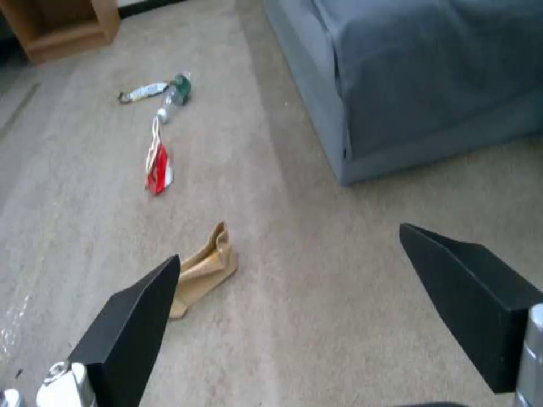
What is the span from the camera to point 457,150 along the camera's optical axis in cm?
61.2

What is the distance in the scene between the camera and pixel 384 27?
404 millimetres

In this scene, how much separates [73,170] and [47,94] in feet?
1.81

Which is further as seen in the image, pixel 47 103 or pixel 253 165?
pixel 47 103

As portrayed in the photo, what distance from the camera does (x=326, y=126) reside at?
0.62 metres

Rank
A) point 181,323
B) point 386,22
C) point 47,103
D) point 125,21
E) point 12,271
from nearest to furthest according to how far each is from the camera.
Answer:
point 386,22 < point 181,323 < point 12,271 < point 47,103 < point 125,21

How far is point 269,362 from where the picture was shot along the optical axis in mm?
441

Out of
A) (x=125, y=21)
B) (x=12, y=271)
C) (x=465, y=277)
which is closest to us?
(x=465, y=277)

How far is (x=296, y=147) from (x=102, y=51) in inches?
46.15

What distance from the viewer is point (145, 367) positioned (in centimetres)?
9.0

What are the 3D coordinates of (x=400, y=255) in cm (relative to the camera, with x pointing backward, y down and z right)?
(-51.6, 7.6, 23.9)

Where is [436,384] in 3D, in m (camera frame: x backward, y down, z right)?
(-0.395, 0.197, 0.235)

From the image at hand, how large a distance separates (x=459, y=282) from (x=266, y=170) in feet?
2.02

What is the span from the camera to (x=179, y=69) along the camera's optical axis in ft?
3.63

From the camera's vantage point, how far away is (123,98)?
3.336ft

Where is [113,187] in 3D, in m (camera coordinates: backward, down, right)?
(-0.740, -0.028, -0.426)

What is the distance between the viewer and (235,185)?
2.245ft

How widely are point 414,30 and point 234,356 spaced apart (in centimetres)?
47.1

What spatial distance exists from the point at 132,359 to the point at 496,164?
0.74 meters

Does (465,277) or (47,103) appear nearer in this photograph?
(465,277)

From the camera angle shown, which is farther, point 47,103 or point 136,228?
point 47,103

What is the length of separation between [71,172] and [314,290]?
0.76 metres

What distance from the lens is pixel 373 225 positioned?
22.16 inches
